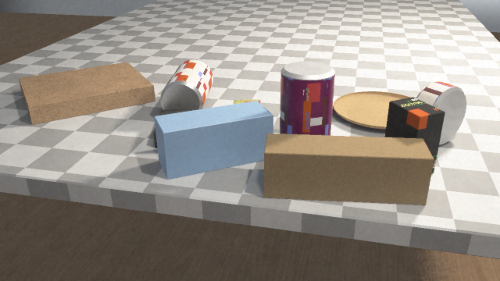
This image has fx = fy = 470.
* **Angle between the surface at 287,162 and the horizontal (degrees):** 90
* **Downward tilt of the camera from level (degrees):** 26
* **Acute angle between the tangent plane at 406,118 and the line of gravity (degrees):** 0
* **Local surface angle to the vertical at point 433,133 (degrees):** 0
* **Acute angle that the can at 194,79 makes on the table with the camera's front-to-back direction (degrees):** 4
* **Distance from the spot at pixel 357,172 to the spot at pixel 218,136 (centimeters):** 17.4
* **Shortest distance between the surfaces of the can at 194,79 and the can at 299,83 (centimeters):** 15.3
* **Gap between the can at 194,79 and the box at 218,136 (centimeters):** 9.9
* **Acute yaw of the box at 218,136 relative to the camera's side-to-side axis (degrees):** 22
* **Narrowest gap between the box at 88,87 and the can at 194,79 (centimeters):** 3.1
